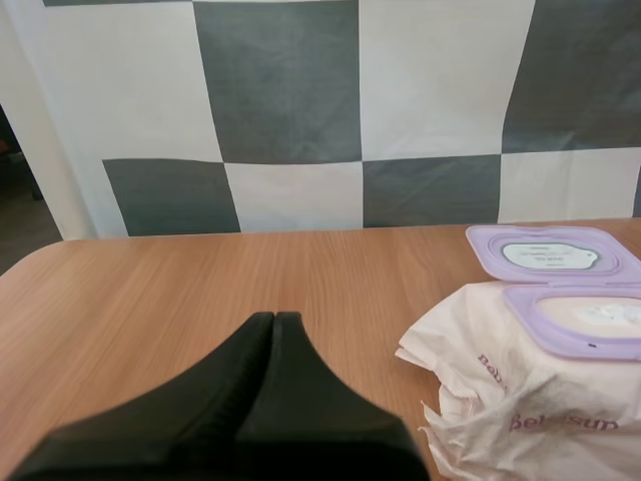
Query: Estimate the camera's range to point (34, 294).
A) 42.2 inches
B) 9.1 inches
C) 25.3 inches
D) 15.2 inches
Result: D
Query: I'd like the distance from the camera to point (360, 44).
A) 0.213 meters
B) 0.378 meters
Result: B
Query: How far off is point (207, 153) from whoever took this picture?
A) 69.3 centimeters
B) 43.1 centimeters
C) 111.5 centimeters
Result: B
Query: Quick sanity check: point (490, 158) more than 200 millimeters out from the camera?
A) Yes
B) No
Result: A
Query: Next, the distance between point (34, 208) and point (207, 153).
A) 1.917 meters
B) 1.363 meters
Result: A
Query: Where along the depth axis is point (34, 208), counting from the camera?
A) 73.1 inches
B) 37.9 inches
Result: A
